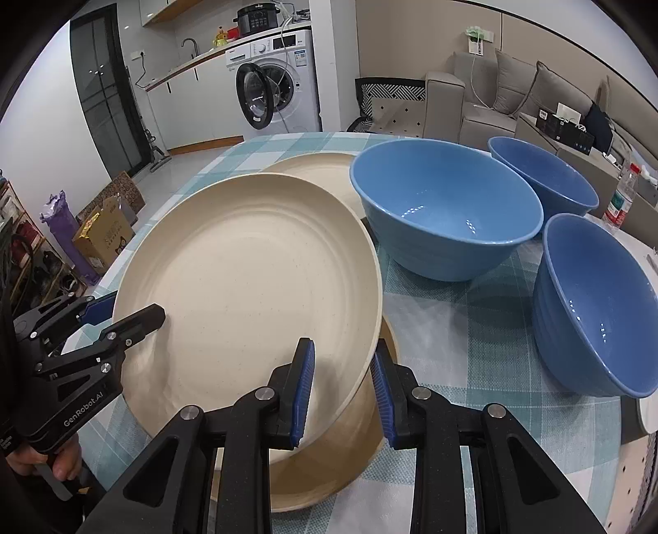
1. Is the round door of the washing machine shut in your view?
No, the washing machine's door is open.
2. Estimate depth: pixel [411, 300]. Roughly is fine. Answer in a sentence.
It's roughly 8 inches from the lens.
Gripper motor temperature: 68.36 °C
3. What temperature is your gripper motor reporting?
68.36 °C
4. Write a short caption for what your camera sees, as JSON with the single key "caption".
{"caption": "Robot grippers reach toward plates and bowls on a checked tablecloth in a home."}
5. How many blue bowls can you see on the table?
There are three blue bowls on the table.
